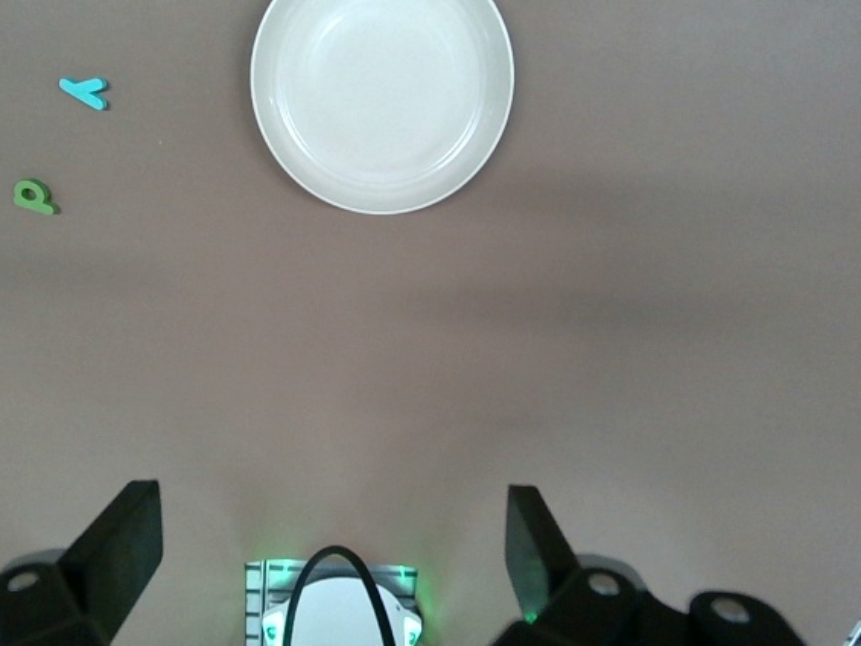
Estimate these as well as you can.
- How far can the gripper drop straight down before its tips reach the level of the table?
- 14.2 inches
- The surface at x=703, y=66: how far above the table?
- 0.0 inches
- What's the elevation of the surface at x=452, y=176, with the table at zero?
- 0.6 inches
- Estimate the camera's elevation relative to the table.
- 19.2 inches
